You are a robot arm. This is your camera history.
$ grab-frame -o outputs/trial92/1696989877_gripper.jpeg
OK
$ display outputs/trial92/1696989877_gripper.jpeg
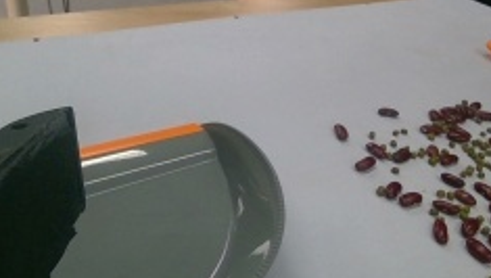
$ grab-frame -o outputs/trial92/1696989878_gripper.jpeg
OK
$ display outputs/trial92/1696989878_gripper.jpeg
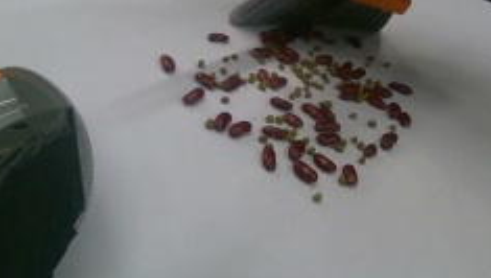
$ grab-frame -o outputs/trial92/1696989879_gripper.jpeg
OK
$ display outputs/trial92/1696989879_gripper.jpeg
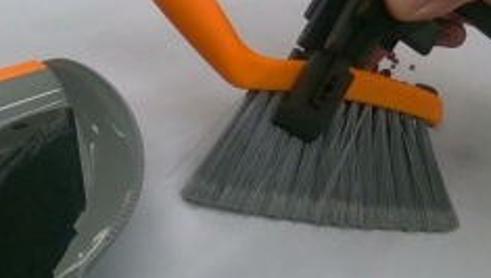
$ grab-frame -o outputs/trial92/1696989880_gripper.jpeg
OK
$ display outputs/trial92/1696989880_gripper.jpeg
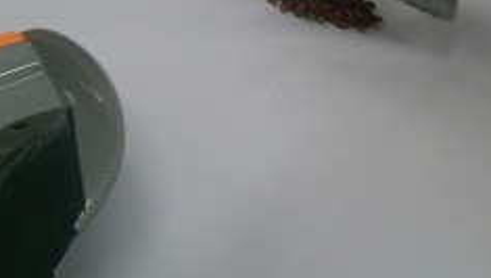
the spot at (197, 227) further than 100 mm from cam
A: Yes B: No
A
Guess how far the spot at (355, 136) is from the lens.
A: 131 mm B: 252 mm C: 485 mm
B
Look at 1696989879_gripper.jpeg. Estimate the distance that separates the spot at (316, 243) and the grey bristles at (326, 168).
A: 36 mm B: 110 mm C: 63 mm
A
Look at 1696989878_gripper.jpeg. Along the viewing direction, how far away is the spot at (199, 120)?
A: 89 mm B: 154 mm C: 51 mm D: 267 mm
D
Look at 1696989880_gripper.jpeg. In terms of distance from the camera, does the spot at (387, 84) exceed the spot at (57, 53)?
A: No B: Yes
B
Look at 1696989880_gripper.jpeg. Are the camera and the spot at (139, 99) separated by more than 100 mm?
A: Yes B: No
A
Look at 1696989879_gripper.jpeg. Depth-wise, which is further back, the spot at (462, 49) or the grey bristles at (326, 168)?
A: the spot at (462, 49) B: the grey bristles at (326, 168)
A
